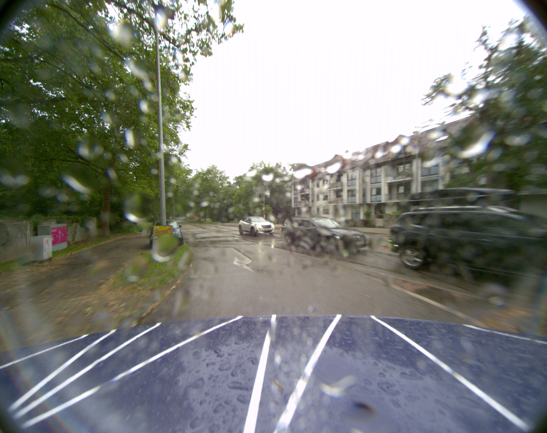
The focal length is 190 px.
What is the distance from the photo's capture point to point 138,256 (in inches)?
359

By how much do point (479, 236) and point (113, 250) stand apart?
1556 centimetres

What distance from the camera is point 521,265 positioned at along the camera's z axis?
11.7 ft

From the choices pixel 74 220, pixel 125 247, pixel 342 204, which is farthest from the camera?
pixel 342 204

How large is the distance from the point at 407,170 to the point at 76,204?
46900 mm

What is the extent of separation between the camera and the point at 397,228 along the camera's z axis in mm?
5520

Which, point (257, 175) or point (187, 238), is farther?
point (257, 175)

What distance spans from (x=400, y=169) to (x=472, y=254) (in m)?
30.6

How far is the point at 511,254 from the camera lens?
3.71 metres

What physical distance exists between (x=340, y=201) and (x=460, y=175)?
1636 cm

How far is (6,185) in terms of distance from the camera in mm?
15587

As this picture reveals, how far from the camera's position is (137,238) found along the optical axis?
19.3m

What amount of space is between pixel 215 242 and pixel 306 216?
3185 centimetres

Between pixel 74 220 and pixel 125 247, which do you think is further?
pixel 74 220

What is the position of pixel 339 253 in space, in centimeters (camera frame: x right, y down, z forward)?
(248, 134, 737)

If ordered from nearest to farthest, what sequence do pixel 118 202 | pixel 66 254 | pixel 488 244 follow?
1. pixel 488 244
2. pixel 66 254
3. pixel 118 202

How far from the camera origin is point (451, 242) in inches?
175

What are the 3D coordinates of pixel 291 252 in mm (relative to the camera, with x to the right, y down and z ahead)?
(801, 1564, 8990)

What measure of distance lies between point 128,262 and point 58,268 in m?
2.19

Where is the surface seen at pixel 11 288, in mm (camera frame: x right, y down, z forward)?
(-6803, 1787, 4960)

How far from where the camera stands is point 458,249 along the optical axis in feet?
14.2

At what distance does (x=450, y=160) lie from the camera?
68.0 feet

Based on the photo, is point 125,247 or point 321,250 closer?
point 321,250
